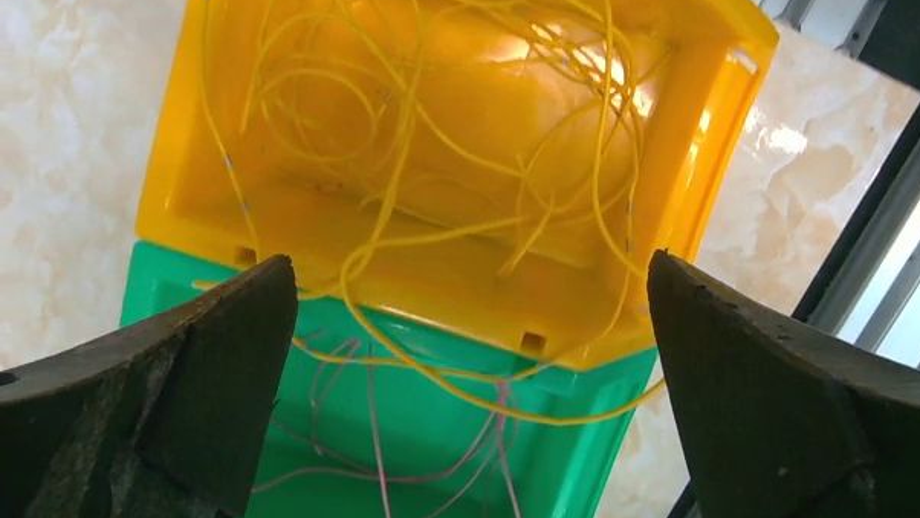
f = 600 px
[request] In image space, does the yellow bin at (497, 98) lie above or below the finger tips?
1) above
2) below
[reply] 1)
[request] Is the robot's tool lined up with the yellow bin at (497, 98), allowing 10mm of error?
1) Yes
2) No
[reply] 2)
